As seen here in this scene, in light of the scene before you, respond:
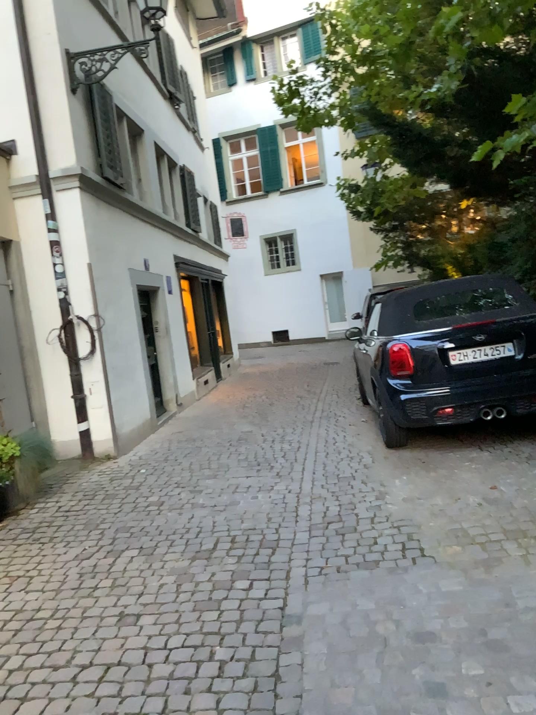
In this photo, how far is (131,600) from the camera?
297cm

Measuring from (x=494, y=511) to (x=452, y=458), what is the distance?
1.14m

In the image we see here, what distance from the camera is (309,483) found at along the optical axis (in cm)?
459

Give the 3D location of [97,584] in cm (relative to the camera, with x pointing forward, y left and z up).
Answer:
(320, 91, -125)

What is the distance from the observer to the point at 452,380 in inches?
195

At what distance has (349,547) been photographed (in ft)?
10.9

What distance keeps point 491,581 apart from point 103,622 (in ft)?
5.91

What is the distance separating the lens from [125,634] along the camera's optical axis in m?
2.66

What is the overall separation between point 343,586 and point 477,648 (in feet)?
2.49

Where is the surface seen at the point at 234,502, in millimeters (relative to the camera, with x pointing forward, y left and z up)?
(4328, 234, -1109)

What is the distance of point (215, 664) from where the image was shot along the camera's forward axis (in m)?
2.38

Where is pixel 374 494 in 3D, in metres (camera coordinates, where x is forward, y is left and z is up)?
(4.13, -0.74, -1.00)

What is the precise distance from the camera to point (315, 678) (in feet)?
7.23

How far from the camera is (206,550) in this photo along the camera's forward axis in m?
3.50

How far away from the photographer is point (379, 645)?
234 centimetres
